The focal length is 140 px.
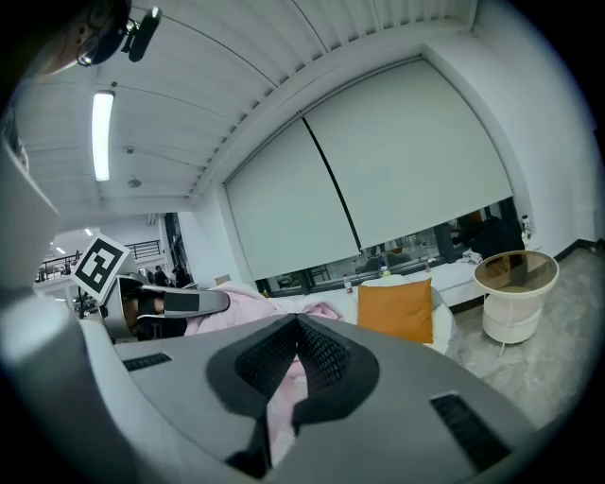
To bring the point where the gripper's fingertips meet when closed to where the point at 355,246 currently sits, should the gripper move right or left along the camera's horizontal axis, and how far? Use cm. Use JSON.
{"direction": "right", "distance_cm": 55.7}

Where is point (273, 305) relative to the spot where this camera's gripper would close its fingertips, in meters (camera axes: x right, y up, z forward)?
(-0.028, -0.030, 0.074)

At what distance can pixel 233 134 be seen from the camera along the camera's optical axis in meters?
1.573

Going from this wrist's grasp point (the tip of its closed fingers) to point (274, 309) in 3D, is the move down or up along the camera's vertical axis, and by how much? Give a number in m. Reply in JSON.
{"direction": "down", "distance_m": 0.033}

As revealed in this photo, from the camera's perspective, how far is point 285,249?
1788 mm

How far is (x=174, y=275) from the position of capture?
13.377 ft

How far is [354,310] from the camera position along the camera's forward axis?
3.349 feet

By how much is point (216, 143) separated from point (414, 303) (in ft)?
9.244

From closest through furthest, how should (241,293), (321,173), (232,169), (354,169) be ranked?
(241,293) → (354,169) → (321,173) → (232,169)

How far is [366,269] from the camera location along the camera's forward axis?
1717 mm

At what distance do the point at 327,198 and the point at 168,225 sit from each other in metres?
6.683

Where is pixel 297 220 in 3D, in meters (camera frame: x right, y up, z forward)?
(-0.034, 0.271, 1.637)

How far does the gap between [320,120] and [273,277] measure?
238.0cm

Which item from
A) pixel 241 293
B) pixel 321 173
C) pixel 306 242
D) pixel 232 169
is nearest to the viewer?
pixel 241 293

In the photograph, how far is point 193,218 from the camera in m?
2.649

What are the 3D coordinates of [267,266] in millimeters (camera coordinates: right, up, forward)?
(-472, -314, 1990)

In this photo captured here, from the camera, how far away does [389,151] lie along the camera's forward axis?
3.439 feet

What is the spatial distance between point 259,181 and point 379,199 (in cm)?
151.5

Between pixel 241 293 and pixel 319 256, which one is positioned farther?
pixel 319 256

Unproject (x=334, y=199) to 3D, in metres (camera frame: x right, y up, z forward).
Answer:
(0.345, 0.448, 1.389)

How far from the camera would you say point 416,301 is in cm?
67.0

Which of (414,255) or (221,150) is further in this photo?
(221,150)

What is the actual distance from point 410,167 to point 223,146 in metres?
2.340

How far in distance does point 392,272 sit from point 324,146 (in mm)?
1511

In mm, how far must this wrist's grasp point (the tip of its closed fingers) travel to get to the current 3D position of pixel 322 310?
110

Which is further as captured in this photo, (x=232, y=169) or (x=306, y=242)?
(x=232, y=169)

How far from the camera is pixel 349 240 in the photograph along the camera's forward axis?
1.378 meters
